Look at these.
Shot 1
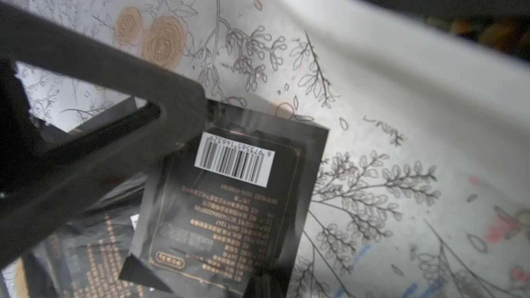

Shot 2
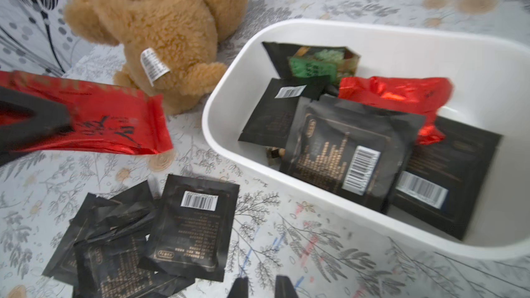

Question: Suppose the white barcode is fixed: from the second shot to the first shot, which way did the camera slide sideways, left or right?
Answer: Right.

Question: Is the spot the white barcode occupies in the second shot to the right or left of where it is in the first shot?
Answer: Right.

